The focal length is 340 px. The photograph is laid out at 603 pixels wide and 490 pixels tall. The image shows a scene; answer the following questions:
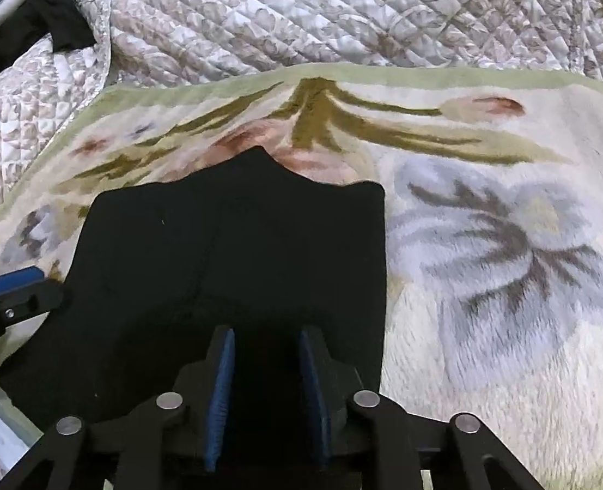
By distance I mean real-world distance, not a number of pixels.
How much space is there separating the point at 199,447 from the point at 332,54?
47.3cm

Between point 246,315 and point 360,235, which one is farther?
point 360,235

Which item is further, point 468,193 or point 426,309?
point 468,193

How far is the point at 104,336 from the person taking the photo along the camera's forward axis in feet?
0.468

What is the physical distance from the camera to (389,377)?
0.456ft

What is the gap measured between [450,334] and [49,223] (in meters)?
0.366

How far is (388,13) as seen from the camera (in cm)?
35.5

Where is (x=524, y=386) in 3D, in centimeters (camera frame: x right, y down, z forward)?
(10.4, 6.2, 11.8)

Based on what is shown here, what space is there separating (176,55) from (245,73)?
12.6 centimetres

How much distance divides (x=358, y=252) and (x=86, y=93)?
56.2 cm

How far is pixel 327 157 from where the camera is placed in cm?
26.5

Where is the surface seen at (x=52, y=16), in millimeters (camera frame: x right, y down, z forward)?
(-432, -423, 370)

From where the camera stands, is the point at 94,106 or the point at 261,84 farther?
the point at 94,106

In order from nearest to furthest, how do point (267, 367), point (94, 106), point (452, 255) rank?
point (267, 367) < point (452, 255) < point (94, 106)

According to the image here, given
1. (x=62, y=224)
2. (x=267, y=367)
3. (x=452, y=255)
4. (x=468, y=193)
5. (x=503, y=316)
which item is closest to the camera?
(x=267, y=367)

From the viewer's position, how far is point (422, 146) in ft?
0.832

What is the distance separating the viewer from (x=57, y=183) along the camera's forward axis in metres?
0.324

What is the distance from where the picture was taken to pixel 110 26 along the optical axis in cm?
42.5

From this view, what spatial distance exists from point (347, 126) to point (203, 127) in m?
0.162

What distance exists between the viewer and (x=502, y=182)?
0.690 feet

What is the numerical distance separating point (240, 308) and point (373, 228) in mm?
82

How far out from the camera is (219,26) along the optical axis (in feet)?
1.358

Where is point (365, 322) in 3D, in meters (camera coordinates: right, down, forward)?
(0.028, 0.033, 0.140)
